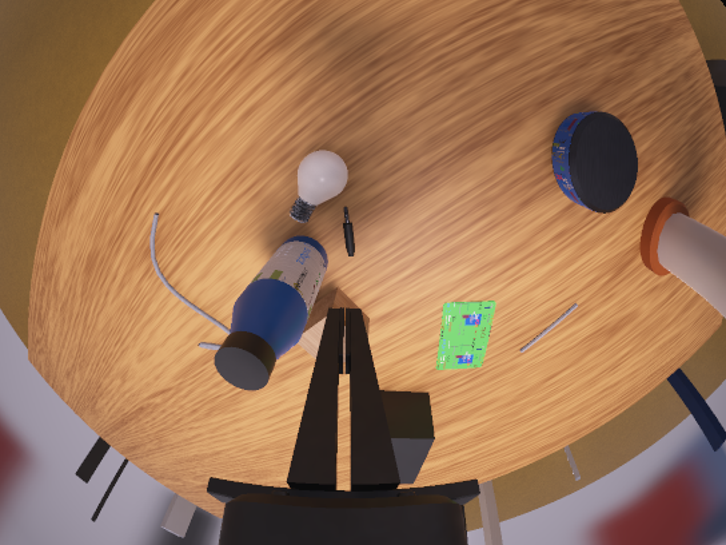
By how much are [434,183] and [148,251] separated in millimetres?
294

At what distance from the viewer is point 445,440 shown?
364 millimetres

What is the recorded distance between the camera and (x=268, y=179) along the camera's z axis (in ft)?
0.746

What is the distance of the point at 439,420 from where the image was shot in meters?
0.343

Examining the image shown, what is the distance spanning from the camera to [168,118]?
0.201 meters

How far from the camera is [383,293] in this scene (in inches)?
10.52

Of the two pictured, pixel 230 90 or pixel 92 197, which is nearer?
pixel 230 90

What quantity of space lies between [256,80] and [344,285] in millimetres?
194

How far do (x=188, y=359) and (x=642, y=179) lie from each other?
573 millimetres

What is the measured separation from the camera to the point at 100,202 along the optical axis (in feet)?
0.772

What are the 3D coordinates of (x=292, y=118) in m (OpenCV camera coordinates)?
(-0.053, -0.122, 0.205)

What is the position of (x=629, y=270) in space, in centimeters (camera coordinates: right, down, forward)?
(30.4, -0.7, 24.0)

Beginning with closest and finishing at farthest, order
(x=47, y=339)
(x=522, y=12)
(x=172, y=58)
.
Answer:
1. (x=522, y=12)
2. (x=172, y=58)
3. (x=47, y=339)

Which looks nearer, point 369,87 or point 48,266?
point 369,87

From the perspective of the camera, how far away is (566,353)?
29.0cm

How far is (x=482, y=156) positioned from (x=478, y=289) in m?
0.119

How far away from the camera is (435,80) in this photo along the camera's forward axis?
188 mm
